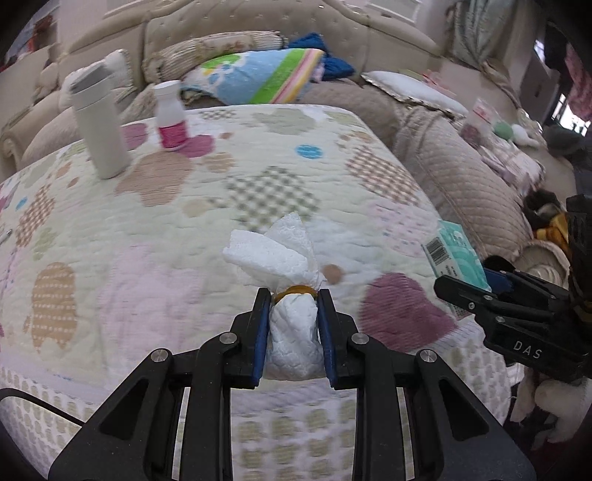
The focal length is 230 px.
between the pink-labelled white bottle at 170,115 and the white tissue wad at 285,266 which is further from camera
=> the pink-labelled white bottle
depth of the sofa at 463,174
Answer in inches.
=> 26.8 in
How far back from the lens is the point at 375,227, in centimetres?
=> 25.1 cm
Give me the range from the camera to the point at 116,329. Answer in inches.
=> 5.7 in
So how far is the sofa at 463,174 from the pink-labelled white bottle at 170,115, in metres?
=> 0.943 m
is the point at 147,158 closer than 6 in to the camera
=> no
